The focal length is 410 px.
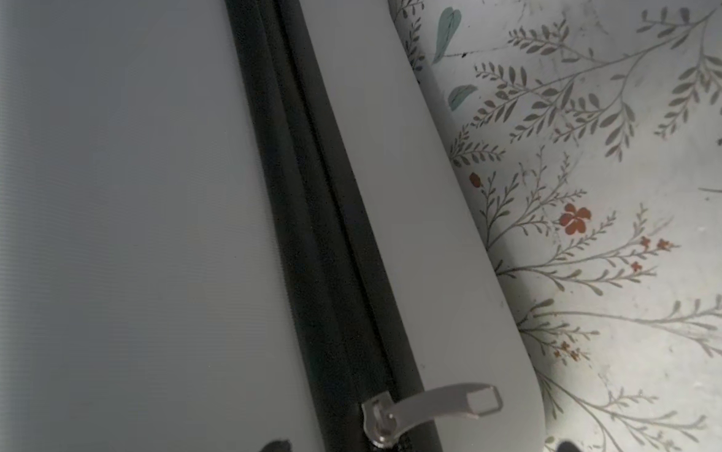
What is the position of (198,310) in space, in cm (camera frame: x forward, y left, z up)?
(10.7, 3.8, -1.9)

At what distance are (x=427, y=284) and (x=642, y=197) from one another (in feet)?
0.311

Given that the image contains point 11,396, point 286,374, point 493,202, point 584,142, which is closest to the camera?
point 11,396

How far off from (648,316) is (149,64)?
0.630 ft

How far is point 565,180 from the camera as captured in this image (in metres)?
0.181

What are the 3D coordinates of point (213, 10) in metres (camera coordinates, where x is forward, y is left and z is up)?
(0.145, 0.047, 0.066)

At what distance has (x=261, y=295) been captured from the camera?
0.377ft

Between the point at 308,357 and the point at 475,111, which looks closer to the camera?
the point at 308,357

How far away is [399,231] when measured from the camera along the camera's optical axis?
0.492 feet

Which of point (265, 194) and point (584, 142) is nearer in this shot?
point (265, 194)

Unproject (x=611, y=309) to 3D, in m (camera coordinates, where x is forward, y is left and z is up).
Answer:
(0.164, -0.109, -0.034)

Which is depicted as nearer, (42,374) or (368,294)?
(42,374)

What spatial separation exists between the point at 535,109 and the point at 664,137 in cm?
6.2

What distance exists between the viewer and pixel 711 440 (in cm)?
13.4

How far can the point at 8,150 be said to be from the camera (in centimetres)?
10.3

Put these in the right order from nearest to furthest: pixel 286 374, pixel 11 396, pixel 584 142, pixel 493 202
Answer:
1. pixel 11 396
2. pixel 286 374
3. pixel 584 142
4. pixel 493 202

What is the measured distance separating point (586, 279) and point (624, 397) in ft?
0.160

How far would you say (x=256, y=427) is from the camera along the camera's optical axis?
0.103 meters

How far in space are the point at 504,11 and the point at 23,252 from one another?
0.213 metres

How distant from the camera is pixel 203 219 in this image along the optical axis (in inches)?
4.55

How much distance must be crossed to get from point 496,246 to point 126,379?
0.174m

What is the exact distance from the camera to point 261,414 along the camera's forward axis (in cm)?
10.4

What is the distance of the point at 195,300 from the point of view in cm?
10.7
